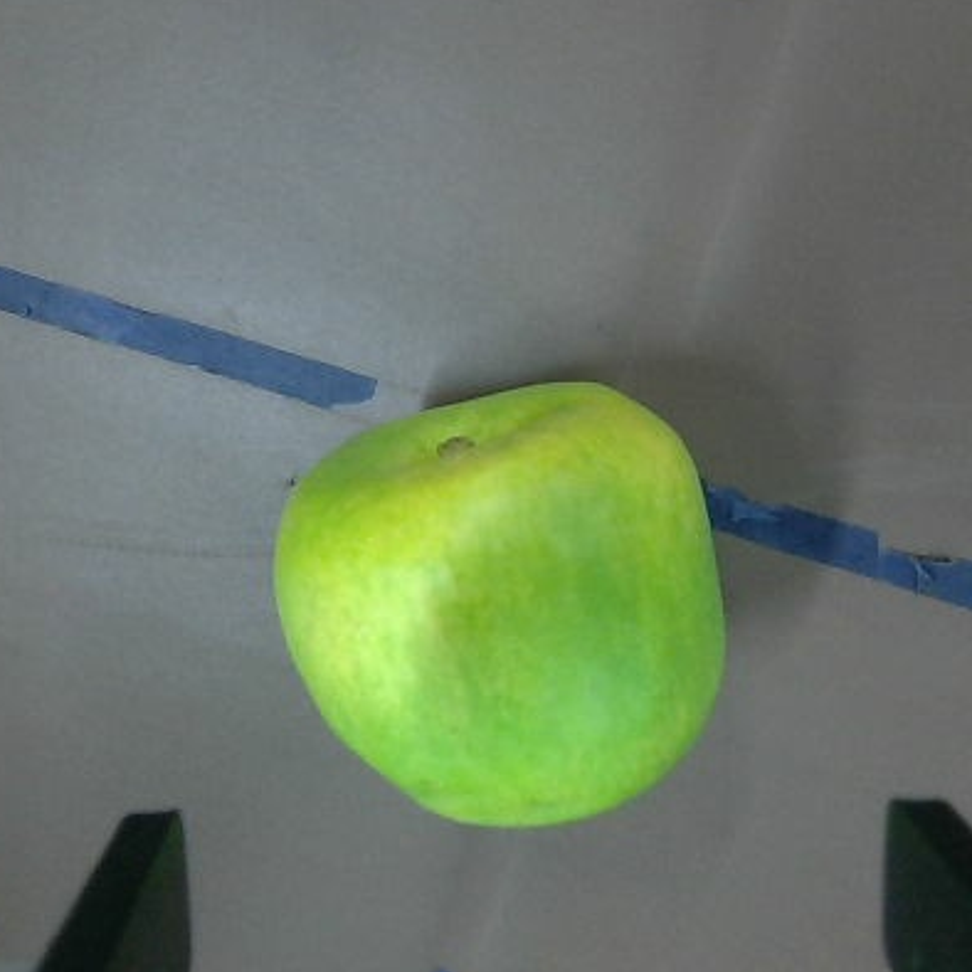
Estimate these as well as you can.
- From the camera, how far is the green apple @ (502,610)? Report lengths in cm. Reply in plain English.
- The green apple @ (502,610) lies at roughly 18.2 cm from the camera.
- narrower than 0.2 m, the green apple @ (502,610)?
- Yes
